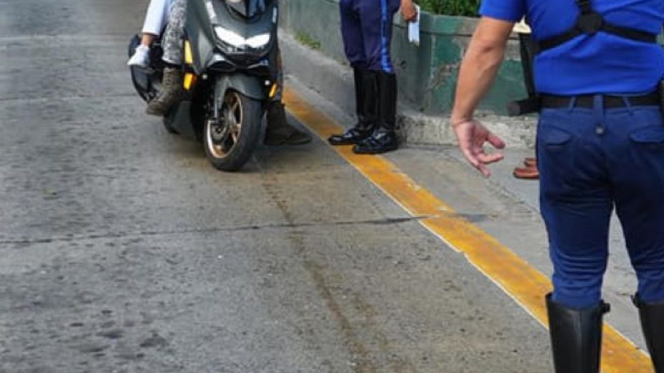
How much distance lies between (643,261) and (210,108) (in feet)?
17.1

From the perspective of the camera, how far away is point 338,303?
665 cm

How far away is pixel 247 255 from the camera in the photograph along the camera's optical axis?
24.5ft

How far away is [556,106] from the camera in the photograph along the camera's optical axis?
15.4 feet

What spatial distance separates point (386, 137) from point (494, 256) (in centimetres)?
269

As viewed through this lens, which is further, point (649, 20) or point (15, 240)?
point (15, 240)

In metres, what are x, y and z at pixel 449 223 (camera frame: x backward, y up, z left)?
(-8.09, -0.19, -0.59)

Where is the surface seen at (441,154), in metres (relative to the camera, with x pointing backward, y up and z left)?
(-9.93, 0.20, -0.68)

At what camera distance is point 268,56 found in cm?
939

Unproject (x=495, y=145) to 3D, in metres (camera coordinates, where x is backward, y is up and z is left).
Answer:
(-4.78, 0.12, -0.49)

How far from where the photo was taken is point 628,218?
475cm

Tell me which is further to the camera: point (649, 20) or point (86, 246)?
point (86, 246)

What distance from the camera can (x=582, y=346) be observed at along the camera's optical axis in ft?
15.6

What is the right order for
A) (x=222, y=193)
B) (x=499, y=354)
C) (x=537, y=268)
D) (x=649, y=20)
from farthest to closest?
(x=222, y=193) → (x=537, y=268) → (x=499, y=354) → (x=649, y=20)

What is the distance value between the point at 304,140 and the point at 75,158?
4.80ft

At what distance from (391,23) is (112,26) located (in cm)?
891

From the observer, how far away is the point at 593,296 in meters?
4.79

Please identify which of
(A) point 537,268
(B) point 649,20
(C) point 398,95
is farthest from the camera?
(C) point 398,95

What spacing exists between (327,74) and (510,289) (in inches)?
222

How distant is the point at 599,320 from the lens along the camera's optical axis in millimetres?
4802

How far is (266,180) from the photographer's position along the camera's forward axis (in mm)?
9265

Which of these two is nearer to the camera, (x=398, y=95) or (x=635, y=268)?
(x=635, y=268)

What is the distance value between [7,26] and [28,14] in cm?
171
